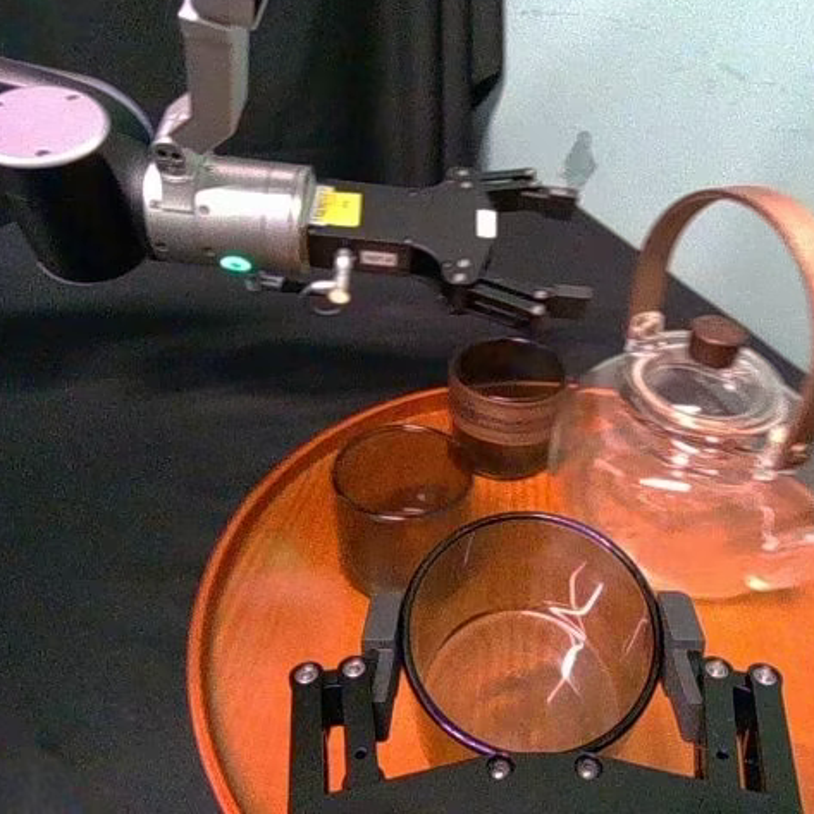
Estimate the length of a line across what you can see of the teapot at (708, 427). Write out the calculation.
Actual size ≈ 18.4 cm
Edge pixels: (671, 205), (736, 594)
Apparent size = √((736 - 671)² + (594 - 205)²) = 394 px
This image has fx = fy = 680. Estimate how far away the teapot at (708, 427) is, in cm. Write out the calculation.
Distance from the camera = focal length × actual size / apparent size = 680 × 18.4 / 394 = 31.8 cm
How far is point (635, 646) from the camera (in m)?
0.181
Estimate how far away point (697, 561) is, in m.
0.310
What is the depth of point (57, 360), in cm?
47.6
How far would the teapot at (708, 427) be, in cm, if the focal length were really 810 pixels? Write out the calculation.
Distance from the camera = focal length × actual size / apparent size = 810 × 18.4 / 394 = 37.8 cm
